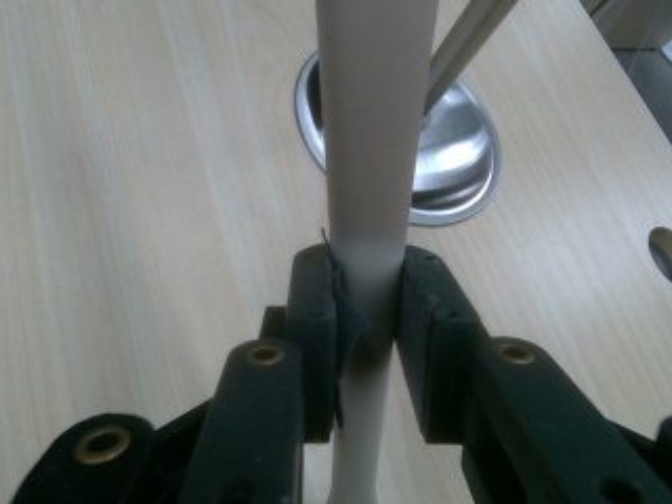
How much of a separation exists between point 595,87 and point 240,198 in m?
0.32

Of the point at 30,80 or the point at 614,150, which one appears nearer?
the point at 30,80

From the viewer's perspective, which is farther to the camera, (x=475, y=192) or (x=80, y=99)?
(x=475, y=192)

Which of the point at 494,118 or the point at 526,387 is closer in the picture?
the point at 526,387

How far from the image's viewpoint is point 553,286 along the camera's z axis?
0.924ft

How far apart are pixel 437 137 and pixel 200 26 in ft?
0.51

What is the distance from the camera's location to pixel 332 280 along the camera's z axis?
9.1cm

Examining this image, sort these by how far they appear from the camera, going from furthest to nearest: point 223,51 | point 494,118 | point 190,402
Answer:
point 494,118, point 223,51, point 190,402

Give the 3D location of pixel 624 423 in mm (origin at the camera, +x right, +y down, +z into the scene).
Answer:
(163, 97, 261)

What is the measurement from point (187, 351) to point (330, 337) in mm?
141

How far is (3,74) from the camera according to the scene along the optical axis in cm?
21.7

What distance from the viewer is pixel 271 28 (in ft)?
0.94

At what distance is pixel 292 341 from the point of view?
0.08m

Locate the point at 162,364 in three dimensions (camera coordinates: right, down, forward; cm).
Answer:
(-7.4, 4.8, 19.4)

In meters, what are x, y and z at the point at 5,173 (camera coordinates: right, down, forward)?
(-0.149, -0.036, 0.200)

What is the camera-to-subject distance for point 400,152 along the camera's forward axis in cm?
7.6

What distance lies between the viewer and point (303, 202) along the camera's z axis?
0.808ft

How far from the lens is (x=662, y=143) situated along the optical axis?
0.39 meters

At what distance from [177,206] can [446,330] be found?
0.586 ft

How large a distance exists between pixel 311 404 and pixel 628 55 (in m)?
2.48

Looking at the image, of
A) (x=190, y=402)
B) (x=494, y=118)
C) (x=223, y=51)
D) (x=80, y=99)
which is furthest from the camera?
(x=494, y=118)

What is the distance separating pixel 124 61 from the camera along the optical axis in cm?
24.2

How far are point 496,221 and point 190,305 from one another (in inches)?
7.44
